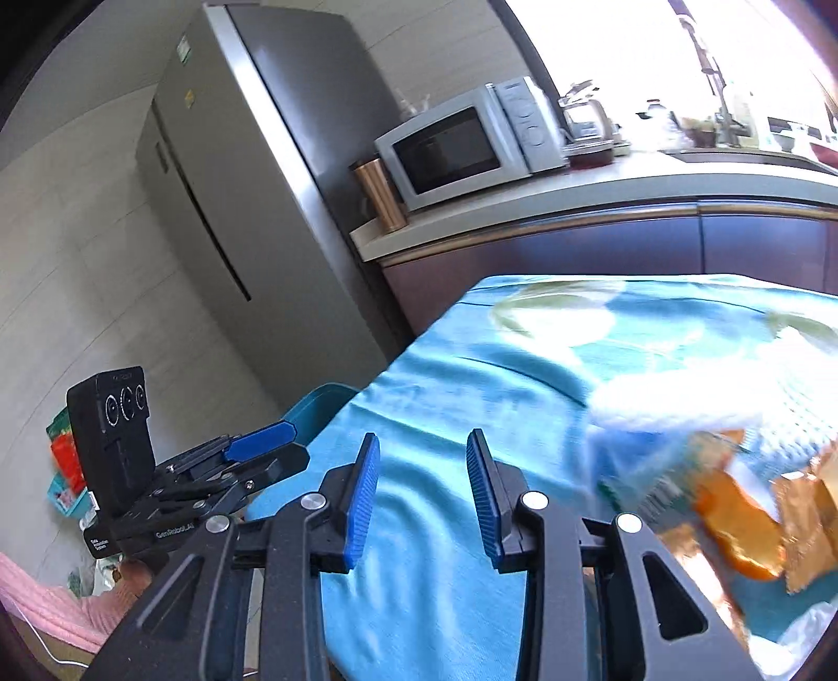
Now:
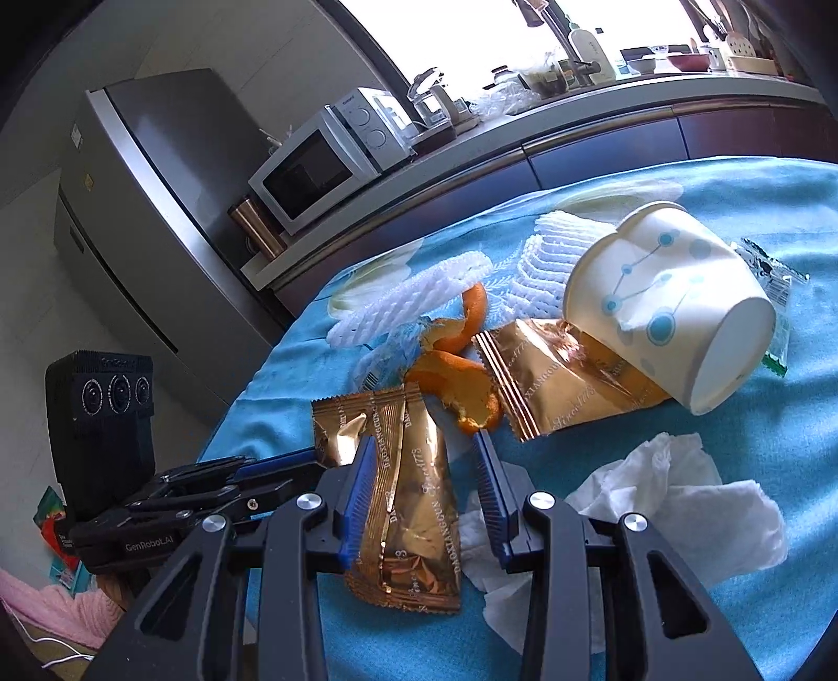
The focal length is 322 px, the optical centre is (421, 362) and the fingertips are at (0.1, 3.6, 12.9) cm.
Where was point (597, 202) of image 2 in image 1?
[811, 326]
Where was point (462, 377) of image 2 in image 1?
[746, 514]
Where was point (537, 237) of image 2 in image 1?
[774, 349]
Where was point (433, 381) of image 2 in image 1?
[706, 501]
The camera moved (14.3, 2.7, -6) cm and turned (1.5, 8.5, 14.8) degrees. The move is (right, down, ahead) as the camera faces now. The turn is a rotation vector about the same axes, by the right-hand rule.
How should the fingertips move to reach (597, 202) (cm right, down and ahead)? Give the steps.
In image 1: (811, 326)
Lens distortion: too large to triangulate
Estimated depth ≈ 22.9 cm
Right of the camera ≈ 15.7 cm
Down from the camera ≈ -14.2 cm
Offset = (right, down, depth) - fingertips = (15.7, -14.2, 22.9) - (0.1, 3.6, 12.9) = (15.6, -17.8, 10.0) cm
Would closing now pinch that exact spot? no
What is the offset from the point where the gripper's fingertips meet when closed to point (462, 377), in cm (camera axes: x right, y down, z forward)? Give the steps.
In image 1: (746, 514)
Lens distortion: too large to triangulate
Estimated depth ≈ 15.7 cm
Right of the camera = (x - centre x) * depth / focal length = (462 - 421) * 15.7 / 322 = 2.0 cm
Down from the camera = (y - centre y) * depth / focal length = (377 - 362) * 15.7 / 322 = 0.7 cm
Offset = (right, down, depth) - fingertips = (2.0, 0.7, 15.7) - (0.1, 3.6, 12.9) = (1.9, -2.9, 2.8) cm
Would closing now pinch that exact spot? no
